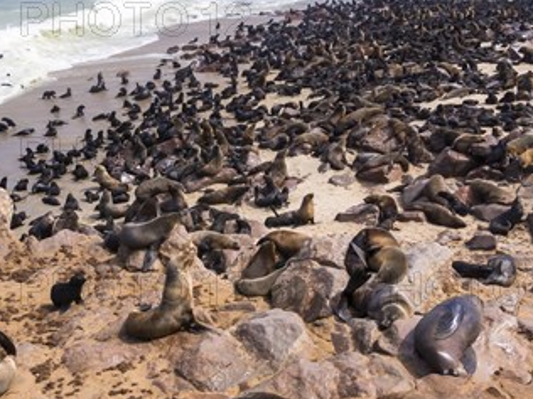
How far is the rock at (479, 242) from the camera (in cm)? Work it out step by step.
Edge pixels: (464, 243), (497, 243)
Physical size ≈ 39.1 cm
Size in the image = 497 - 464 = 33 px
Focal length ≈ 760 px
Depth = focal length * physical size / size in the image = 760 * 39.1 / 33 = 900.5 cm
